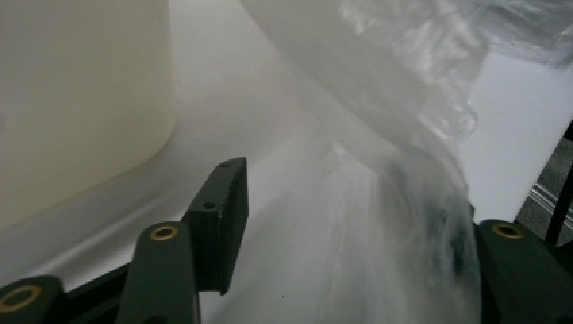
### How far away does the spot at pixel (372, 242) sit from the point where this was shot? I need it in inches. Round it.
~4 inches

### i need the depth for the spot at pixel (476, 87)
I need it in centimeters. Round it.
~22 centimeters

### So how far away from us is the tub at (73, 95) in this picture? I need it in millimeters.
~81 millimeters

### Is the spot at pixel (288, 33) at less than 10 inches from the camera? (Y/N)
Y

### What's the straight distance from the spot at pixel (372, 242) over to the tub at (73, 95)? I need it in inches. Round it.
~4 inches

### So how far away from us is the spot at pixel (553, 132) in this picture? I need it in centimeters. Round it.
~21 centimeters

